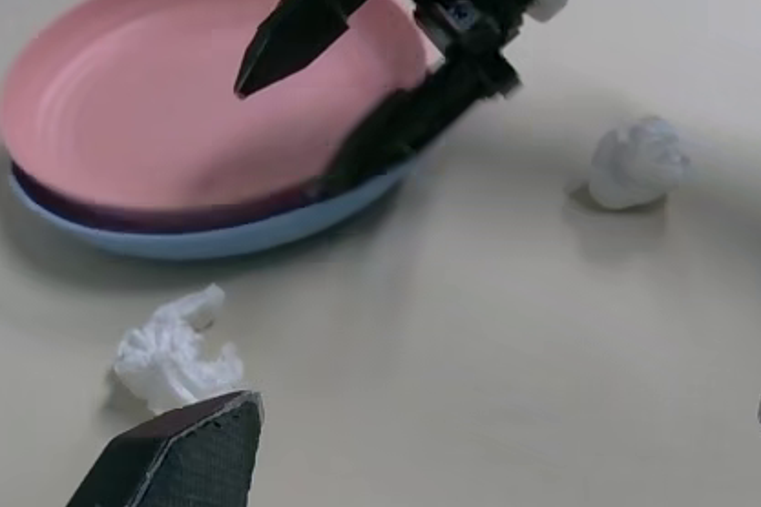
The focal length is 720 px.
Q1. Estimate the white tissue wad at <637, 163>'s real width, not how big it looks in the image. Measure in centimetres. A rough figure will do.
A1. 4cm

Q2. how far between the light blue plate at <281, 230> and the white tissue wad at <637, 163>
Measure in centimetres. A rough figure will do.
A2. 14cm

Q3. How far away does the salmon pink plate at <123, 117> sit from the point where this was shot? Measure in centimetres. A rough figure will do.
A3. 35cm

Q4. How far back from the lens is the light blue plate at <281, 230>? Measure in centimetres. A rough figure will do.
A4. 27cm

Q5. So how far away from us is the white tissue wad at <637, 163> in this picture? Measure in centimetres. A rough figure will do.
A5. 29cm

